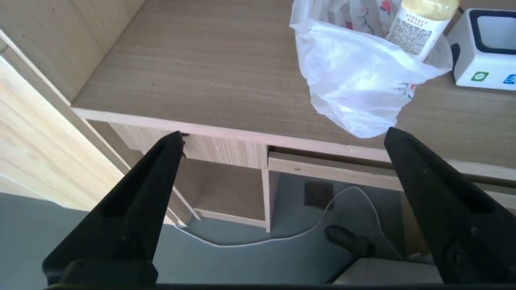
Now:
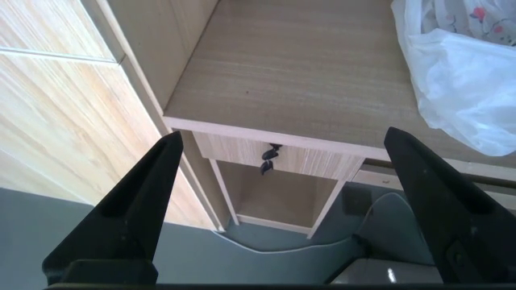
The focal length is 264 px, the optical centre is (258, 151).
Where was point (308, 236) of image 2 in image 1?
[266, 229]
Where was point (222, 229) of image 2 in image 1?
[183, 224]
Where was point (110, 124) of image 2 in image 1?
[25, 116]
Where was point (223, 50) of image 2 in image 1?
[141, 45]
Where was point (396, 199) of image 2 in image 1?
[357, 193]
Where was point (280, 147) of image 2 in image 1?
[187, 135]
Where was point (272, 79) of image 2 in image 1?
[180, 71]
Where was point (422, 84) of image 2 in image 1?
[303, 71]
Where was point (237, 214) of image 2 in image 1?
[195, 209]
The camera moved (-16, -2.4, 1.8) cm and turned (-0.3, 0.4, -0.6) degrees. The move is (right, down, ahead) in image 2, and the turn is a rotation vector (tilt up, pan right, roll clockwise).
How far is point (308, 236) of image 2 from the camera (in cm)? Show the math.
In image 1: (266, 229)
Lens distortion: small
With the camera's turn undone = (266, 229) rotated by (0.3, -0.4, 0.6) degrees = (263, 228)
Disparity in x = 263 − 308 = -45 px
Pixels from centre = 263 − 258 = 5 px
Depth = (focal length × move right − pixels from centre × move ahead) ÷ disparity = (264 × (-16) − 5 × 1.8) ÷ (-45) = (-4224 − 9) ÷ (-45) = -4233 ÷ (-45) = 94.1 cm
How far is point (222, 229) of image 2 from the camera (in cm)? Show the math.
In image 1: (183, 224)
Lens distortion: small
With the camera's turn undone = (183, 224) rotated by (0.3, -0.4, 0.6) degrees = (180, 222)
Disparity in x = 180 − 222 = -42 px
Pixels from centre = 180 − 258 = -78 px
Depth = (focal length × move right − pixels from centre × move ahead) ÷ disparity = (264 × (-16) − (-78) × 1.8) ÷ (-42) = (-4224 − (-140.4)) ÷ (-42) = -4083.6 ÷ (-42) = 97.2 cm
